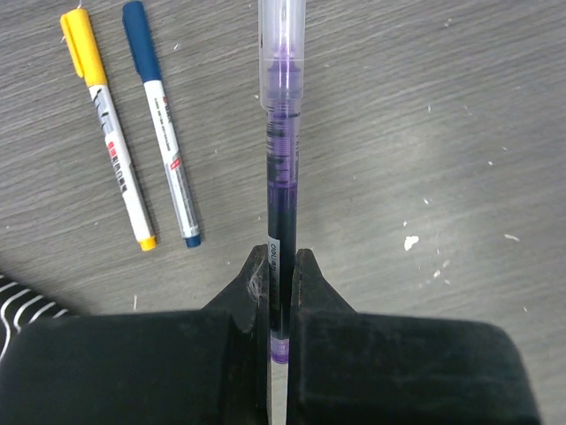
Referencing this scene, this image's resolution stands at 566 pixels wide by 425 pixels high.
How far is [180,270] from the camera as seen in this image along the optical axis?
22.5cm

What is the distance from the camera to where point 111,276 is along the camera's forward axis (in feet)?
0.742

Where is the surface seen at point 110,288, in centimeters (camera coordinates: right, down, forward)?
(-11.5, 4.9, 22.8)

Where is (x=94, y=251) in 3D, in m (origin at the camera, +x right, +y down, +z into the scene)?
(-0.123, 0.024, 0.223)

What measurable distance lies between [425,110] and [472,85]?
30 millimetres

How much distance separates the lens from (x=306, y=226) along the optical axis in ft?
0.717

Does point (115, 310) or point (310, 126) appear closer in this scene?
point (310, 126)

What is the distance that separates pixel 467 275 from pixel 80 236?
0.825 ft

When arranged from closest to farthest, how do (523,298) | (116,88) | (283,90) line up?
(283,90)
(116,88)
(523,298)

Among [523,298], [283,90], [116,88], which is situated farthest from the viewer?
[523,298]

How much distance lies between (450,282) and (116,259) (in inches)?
8.60

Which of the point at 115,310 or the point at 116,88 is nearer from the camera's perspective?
the point at 116,88

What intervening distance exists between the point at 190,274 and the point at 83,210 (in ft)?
0.258

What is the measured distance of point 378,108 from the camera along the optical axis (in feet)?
0.671

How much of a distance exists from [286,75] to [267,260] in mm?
60

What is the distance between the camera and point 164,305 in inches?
9.04

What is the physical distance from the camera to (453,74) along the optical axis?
0.200 metres

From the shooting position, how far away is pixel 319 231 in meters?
0.219

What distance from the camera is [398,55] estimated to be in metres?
0.199

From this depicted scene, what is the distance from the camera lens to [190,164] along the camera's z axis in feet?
0.695

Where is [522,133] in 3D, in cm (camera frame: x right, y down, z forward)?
(14.4, -4.9, 20.6)

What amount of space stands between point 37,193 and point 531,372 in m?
0.350

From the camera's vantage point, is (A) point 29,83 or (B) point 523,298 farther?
(B) point 523,298
